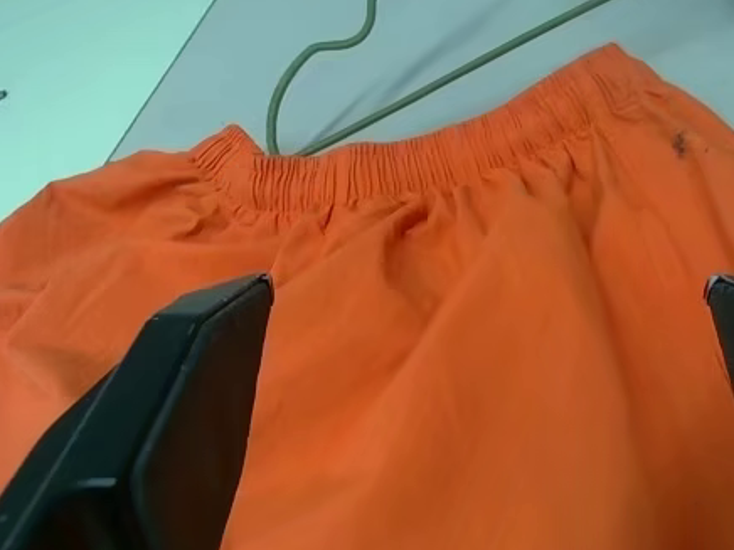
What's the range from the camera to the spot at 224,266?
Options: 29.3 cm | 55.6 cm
29.3 cm
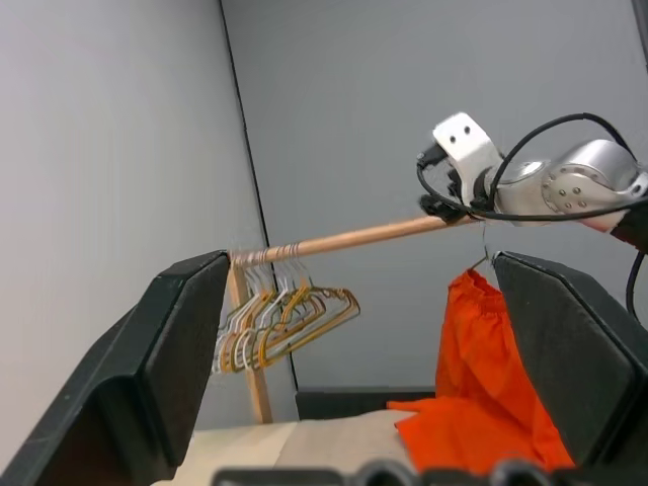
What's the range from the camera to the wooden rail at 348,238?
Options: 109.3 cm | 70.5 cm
70.5 cm
